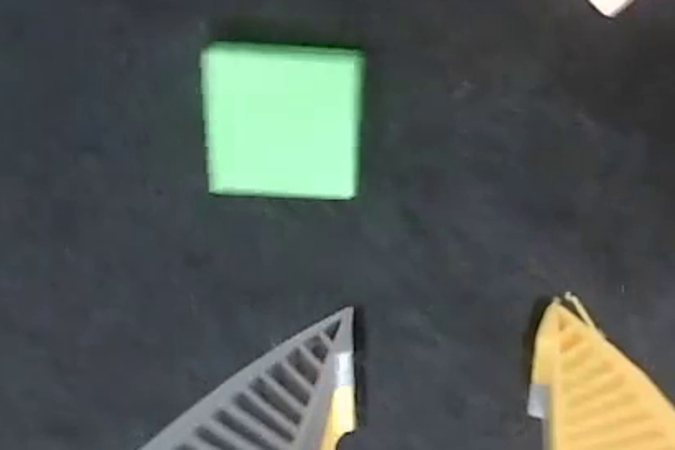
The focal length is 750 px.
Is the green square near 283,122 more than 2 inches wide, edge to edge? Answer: No
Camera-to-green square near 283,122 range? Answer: The photo places the green square near 283,122 at a depth of 6.9 inches.
